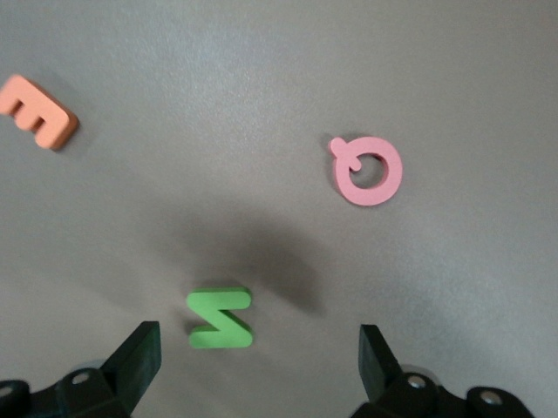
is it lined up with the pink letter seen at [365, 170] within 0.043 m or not no
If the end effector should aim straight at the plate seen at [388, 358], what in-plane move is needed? This image doesn't seem to have a plate in it.
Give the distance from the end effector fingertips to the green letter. approximately 0.023 m
